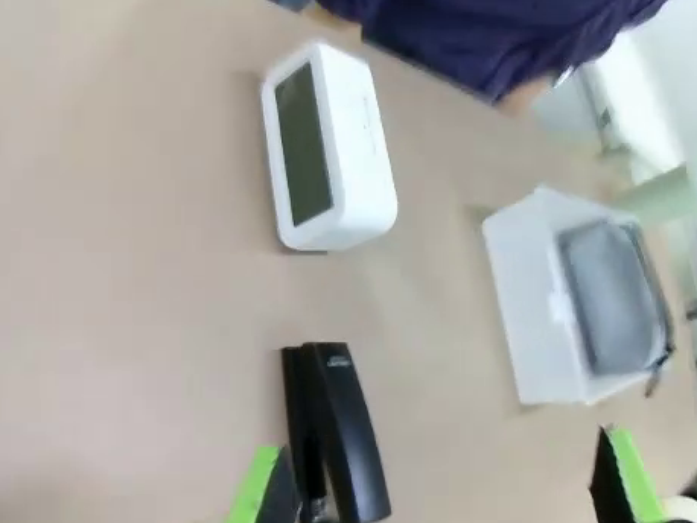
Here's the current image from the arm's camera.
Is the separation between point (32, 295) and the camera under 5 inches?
nope

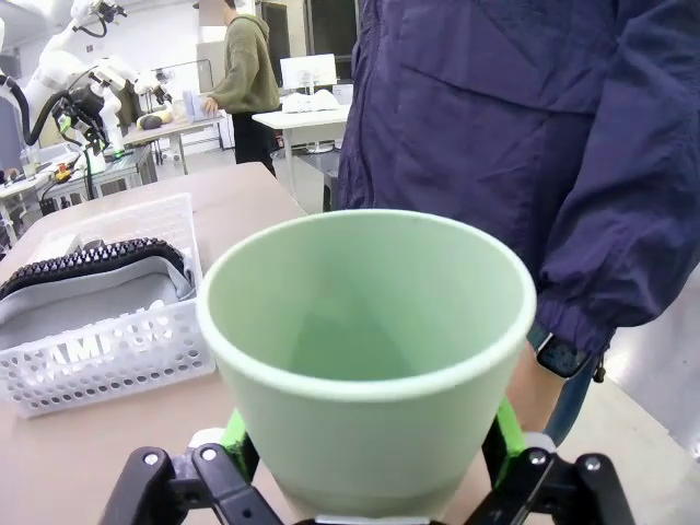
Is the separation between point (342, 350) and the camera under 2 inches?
nope

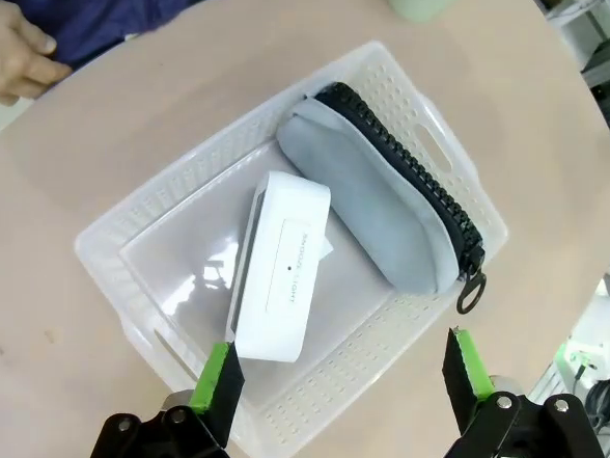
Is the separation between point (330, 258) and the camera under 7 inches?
nope

